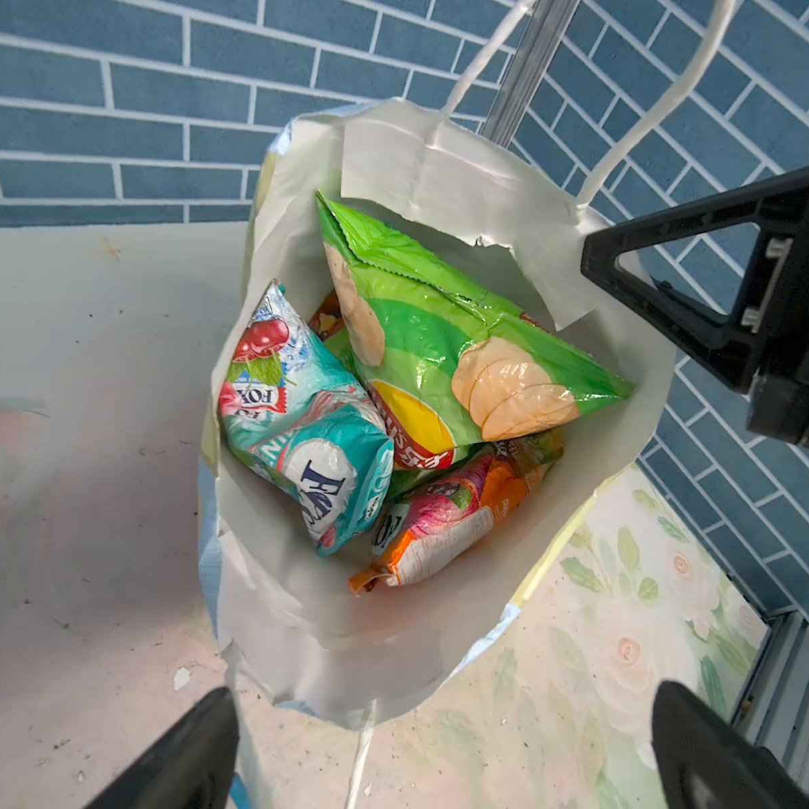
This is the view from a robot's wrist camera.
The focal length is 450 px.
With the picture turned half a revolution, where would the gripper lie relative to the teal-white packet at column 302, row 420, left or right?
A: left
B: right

A

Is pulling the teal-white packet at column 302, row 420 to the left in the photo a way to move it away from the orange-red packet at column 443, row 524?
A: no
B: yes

B

